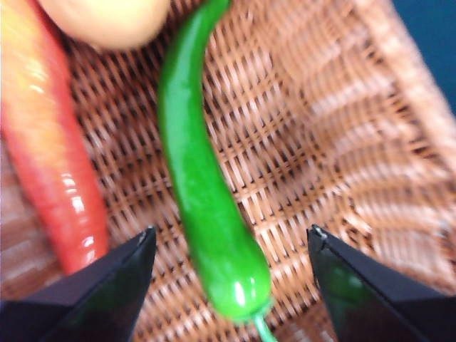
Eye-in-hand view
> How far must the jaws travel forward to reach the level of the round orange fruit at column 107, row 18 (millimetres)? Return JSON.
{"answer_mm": 36}
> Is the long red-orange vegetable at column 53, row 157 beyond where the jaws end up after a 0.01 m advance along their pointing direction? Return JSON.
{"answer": true}
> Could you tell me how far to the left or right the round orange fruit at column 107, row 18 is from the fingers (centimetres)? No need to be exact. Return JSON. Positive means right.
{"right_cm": -5}
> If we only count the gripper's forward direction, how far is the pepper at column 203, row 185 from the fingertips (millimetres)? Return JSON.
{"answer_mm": 20}
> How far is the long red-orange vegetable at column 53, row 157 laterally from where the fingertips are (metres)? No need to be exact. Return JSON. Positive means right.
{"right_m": -0.08}
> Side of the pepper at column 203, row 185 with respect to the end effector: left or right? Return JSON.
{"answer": "left"}
